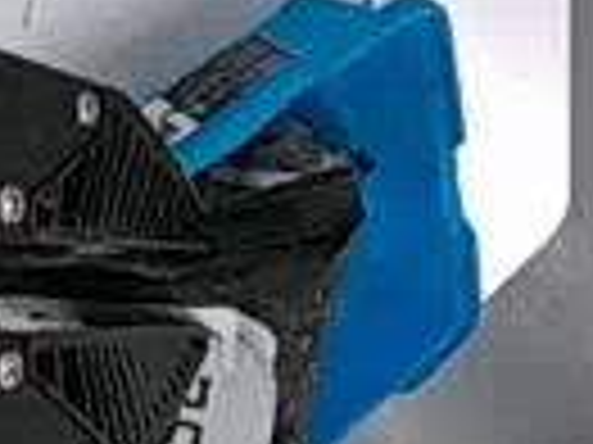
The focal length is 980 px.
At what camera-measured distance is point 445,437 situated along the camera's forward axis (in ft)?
10.576

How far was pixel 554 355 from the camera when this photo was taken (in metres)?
3.523

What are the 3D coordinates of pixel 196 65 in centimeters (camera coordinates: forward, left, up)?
(49.6, 4.5, 7.4)

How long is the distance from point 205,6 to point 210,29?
0.013 m

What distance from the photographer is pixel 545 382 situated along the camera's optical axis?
11.768 ft

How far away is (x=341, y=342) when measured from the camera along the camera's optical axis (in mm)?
700

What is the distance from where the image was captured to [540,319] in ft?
10.582

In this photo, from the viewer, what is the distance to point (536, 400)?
11.917 feet

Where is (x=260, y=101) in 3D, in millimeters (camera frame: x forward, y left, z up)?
(437, 13, 51)

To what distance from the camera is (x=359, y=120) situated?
0.572m

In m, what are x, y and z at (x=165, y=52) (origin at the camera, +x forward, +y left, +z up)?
(0.480, 0.057, 0.077)

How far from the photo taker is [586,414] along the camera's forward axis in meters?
4.213

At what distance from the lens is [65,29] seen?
1.447 feet
